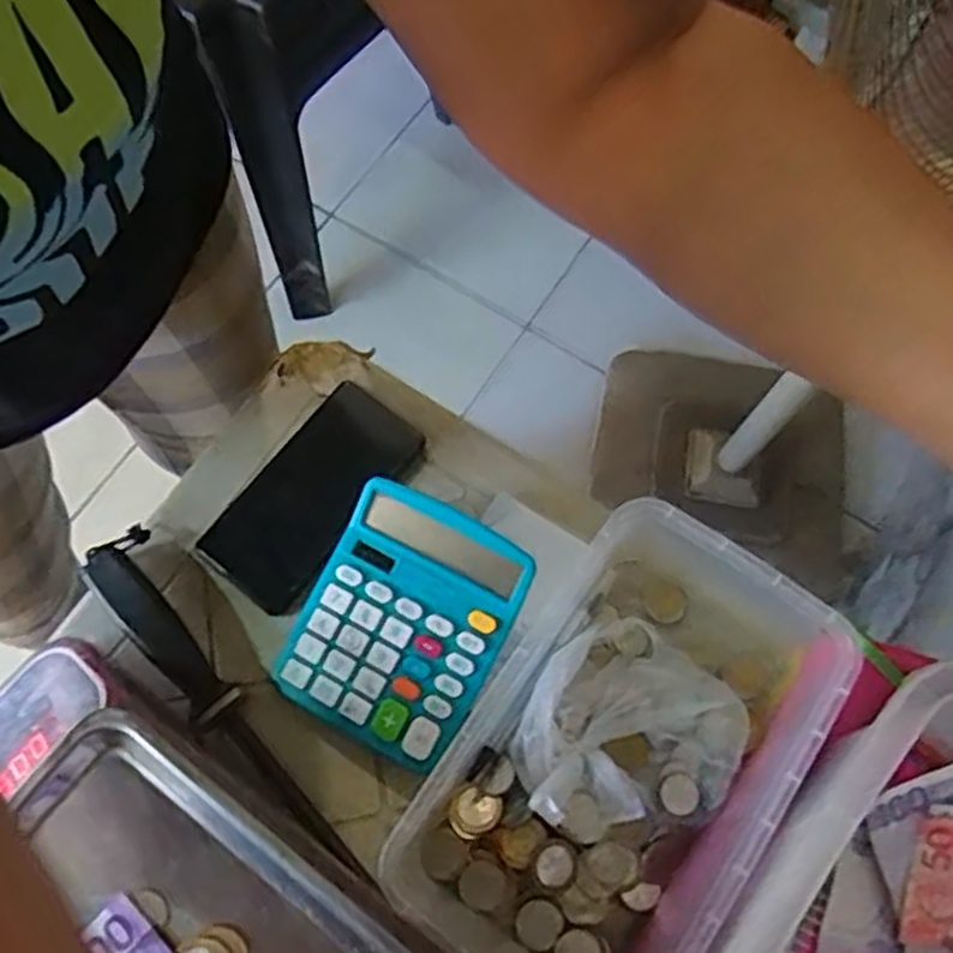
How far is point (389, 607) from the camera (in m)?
0.488
